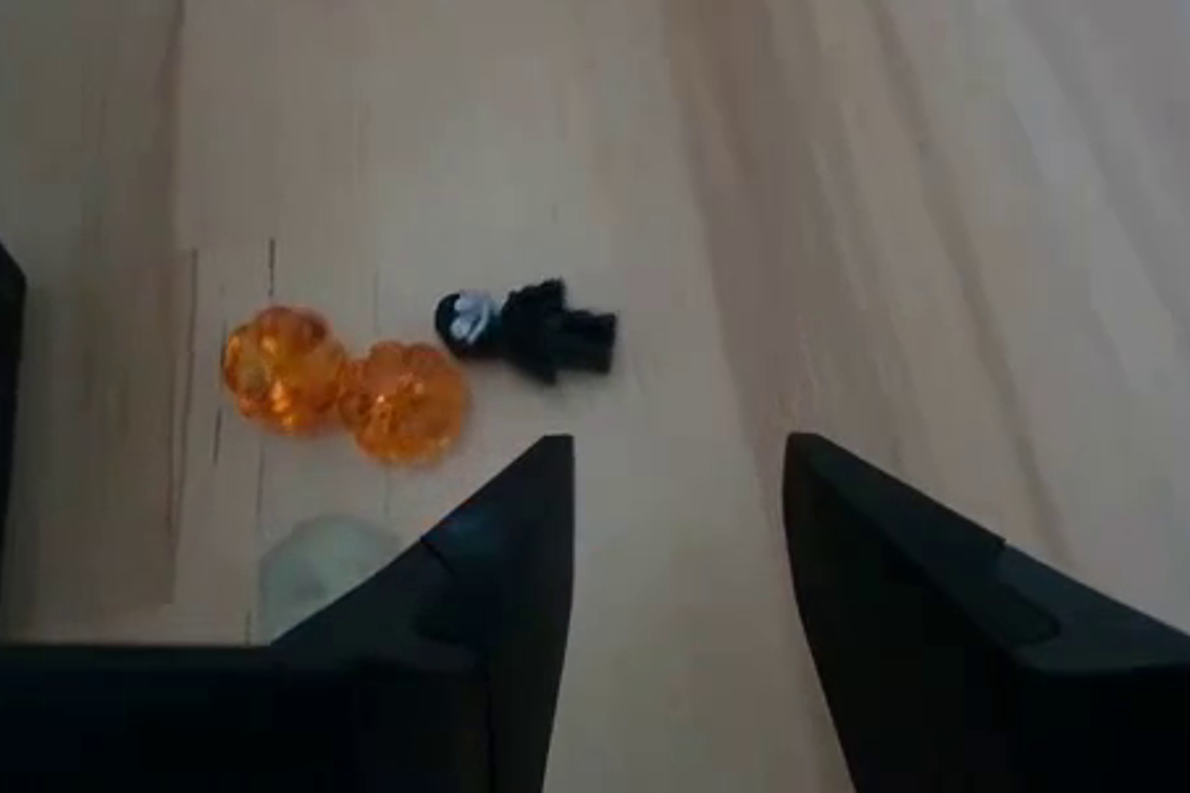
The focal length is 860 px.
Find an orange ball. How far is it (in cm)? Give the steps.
Pixel: (285, 355)
Endpoints: (285, 308), (285, 431)
Apparent span = 431 - 308 = 123 px
Actual span: about 2.3 cm
Distance = focal length * actual span / apparent span = 860 * 2.3 / 123 = 16.1 cm
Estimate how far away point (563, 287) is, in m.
0.167
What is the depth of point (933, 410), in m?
0.161
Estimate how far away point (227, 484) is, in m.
0.164
